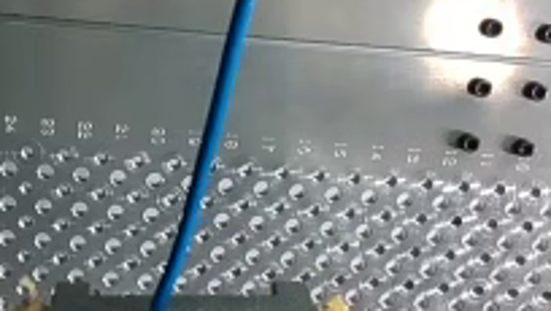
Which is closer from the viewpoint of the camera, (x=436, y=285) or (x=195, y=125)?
(x=195, y=125)

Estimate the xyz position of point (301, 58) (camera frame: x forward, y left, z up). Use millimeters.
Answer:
(437, -13, 51)

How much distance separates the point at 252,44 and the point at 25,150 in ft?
0.439

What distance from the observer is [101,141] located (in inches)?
17.04

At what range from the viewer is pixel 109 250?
0.448m

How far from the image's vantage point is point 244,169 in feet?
1.479

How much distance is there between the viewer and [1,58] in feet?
1.365

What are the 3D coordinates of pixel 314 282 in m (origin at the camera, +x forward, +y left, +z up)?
(0.469, -0.023, -0.073)

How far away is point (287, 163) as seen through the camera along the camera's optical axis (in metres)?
0.450

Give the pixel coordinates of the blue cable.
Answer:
(220, 104)

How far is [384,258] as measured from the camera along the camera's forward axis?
0.470 meters

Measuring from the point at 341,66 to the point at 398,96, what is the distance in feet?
0.115

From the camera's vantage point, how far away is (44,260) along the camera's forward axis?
44.3cm

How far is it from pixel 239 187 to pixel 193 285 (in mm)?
63

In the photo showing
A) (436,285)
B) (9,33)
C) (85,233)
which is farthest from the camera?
(436,285)

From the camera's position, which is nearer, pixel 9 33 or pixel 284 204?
pixel 9 33

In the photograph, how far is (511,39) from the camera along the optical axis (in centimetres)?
45.0

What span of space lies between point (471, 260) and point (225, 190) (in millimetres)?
146
